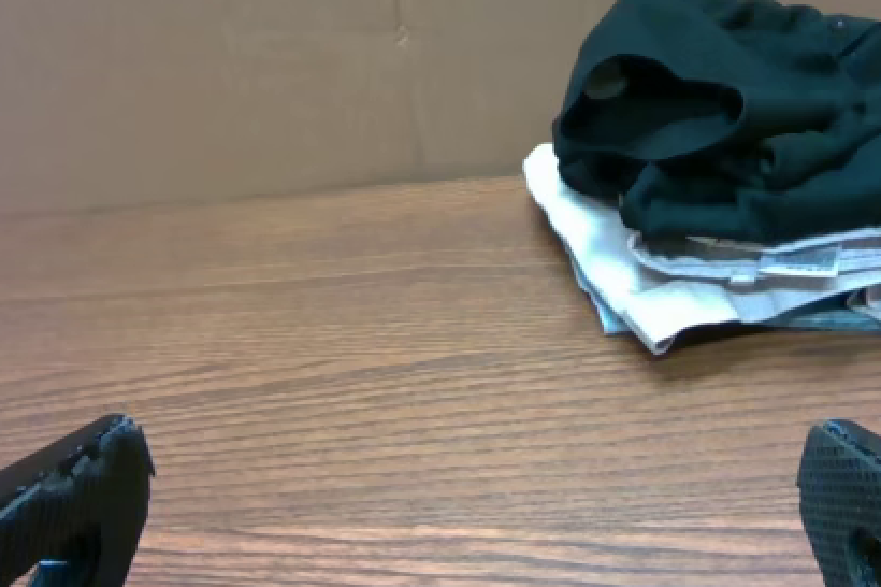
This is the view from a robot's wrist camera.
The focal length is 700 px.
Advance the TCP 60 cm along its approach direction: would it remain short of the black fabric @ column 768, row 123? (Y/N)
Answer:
N.
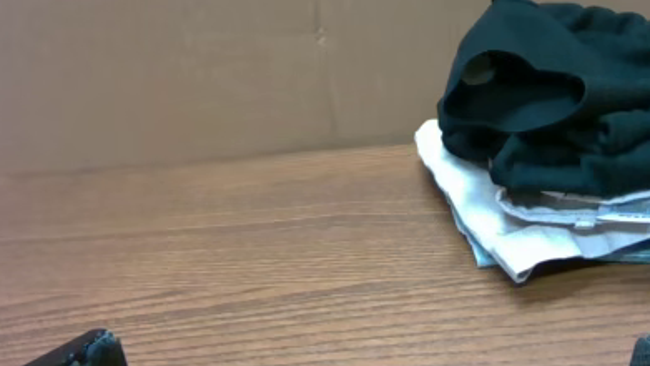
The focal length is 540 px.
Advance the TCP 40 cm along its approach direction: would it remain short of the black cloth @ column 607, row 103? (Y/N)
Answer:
N.
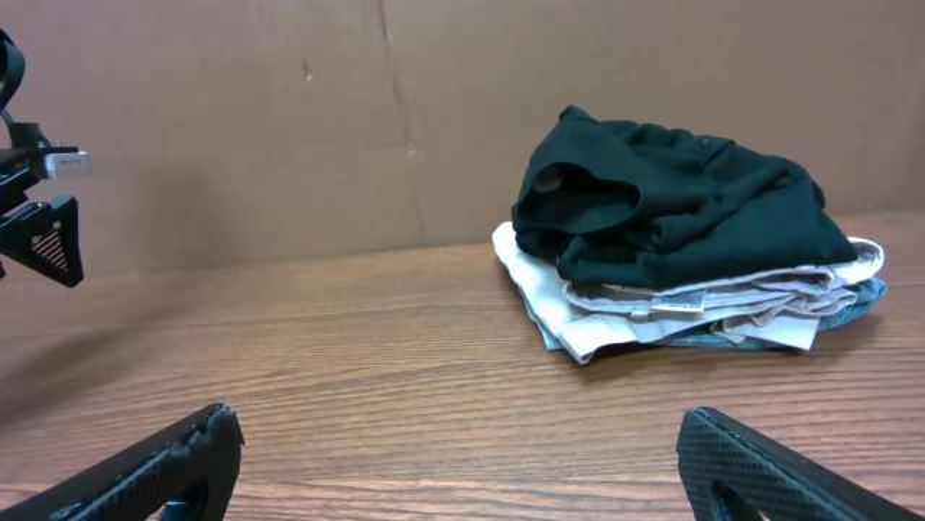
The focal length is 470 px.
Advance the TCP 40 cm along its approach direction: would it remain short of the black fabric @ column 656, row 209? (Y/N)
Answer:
N.
